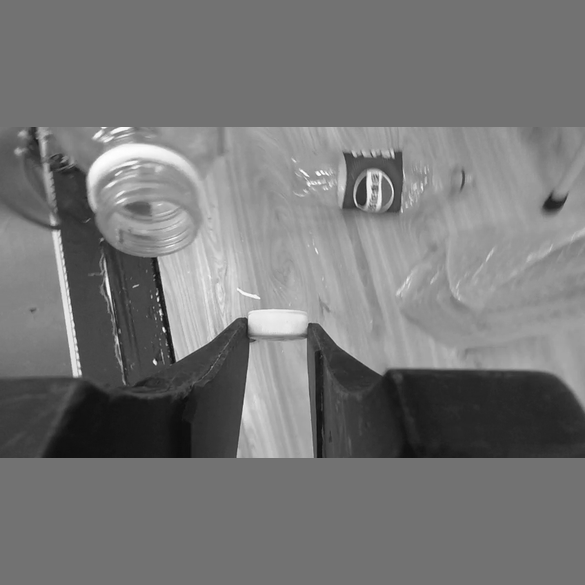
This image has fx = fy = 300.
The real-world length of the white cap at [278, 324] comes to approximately 29 mm.
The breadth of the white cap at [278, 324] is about 14 mm.
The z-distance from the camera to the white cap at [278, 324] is 139 mm.
